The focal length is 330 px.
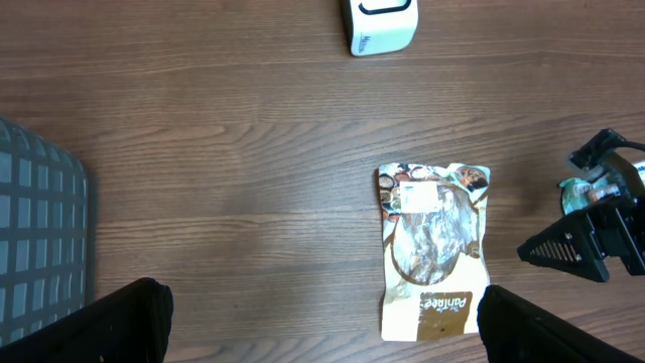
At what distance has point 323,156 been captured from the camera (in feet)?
1.482

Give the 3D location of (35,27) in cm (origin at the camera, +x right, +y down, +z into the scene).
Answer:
(-39.7, -21.2, 44.5)

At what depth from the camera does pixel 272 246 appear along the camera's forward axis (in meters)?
0.430

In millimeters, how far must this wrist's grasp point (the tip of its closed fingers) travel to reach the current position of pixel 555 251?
339

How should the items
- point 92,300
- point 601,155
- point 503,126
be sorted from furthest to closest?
point 503,126
point 92,300
point 601,155

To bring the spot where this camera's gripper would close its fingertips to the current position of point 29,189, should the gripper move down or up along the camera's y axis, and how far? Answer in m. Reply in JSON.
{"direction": "up", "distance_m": 0.028}

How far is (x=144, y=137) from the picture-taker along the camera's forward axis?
43.6 centimetres

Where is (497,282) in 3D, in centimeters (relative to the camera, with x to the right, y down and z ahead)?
(23.7, 13.8, 44.7)

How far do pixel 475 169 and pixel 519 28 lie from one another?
0.794ft

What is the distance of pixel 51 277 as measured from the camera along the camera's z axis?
1.049 feet

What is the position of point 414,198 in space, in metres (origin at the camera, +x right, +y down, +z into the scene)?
(0.123, 0.021, 0.451)

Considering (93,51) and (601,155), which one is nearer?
(601,155)

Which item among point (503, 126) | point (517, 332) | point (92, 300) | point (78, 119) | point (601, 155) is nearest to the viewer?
point (517, 332)

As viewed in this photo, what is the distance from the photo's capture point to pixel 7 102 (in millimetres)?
428

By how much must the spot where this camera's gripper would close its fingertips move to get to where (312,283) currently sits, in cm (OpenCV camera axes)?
(-1.5, 9.9, 33.2)

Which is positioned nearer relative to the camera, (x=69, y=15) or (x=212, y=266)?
(x=212, y=266)

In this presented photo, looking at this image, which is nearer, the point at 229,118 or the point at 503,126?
the point at 229,118

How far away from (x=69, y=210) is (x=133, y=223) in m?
0.076

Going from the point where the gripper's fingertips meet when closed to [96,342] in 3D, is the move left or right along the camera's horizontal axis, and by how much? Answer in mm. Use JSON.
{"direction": "left", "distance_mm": 48}

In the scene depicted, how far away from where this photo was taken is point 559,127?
487 millimetres

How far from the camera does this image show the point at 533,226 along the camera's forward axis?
0.463 metres

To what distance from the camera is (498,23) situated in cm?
50.3

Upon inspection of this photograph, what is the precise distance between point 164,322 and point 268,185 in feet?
1.128

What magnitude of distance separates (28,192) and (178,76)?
0.767ft

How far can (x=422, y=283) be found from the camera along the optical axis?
438mm

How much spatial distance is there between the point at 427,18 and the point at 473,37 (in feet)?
0.247

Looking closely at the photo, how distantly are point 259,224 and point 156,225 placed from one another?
132 millimetres
